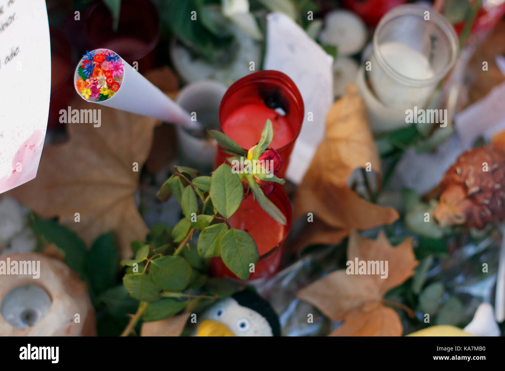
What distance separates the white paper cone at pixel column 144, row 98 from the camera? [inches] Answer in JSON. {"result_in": 14.1}
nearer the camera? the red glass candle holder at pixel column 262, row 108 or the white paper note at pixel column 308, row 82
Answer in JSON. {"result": "red glass candle holder"}
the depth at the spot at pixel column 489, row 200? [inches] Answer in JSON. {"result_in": 15.5}
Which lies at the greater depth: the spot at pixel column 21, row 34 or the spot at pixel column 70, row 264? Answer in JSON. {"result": "spot at pixel column 70, row 264"}
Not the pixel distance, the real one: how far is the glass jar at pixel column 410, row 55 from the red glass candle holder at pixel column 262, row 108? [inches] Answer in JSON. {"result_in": 7.2}
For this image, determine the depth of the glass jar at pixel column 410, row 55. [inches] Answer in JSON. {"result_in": 19.1}
